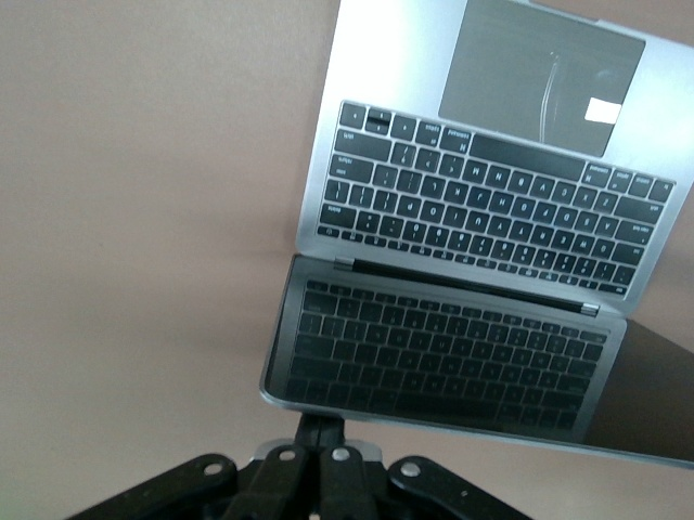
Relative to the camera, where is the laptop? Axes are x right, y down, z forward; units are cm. (11.6, -7.4, 31.9)
